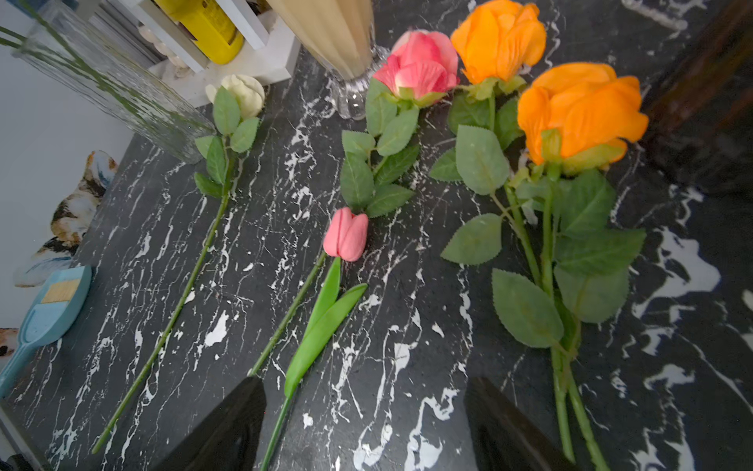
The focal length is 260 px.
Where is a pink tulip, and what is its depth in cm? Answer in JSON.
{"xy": [346, 234], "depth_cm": 23.2}
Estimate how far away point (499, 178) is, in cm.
21.0
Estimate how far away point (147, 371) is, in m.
0.329
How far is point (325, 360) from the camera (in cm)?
23.8
